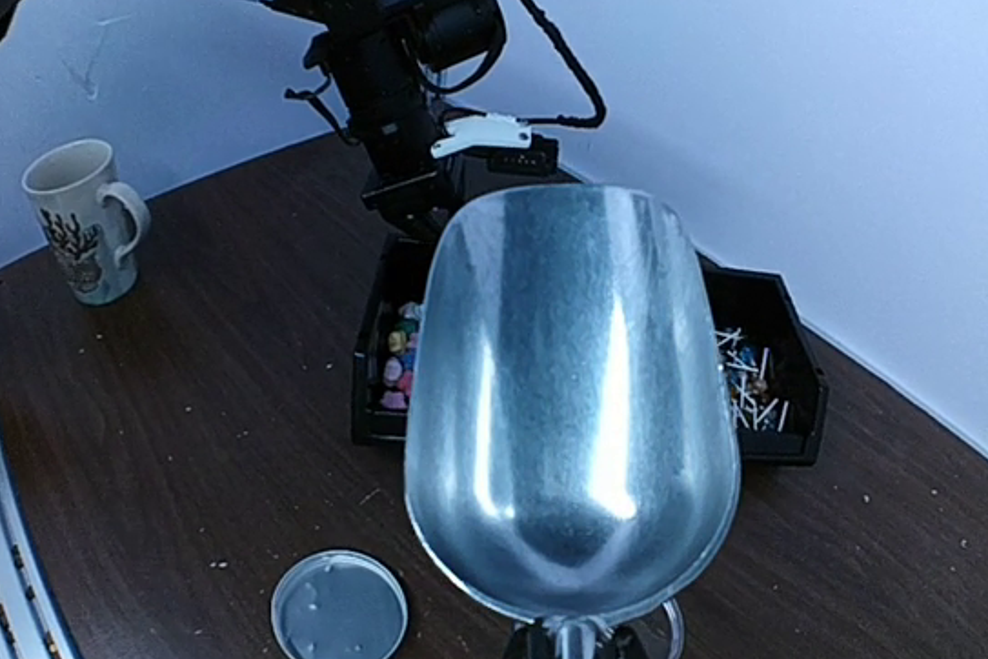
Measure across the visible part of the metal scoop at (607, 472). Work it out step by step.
Physical span: about 5.6 cm
Edges: (406, 472), (737, 472)
Span in the image = 737 - 406 = 331 px
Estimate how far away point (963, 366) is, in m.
0.551
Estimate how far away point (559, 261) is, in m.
0.138
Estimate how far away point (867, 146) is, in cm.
53.8
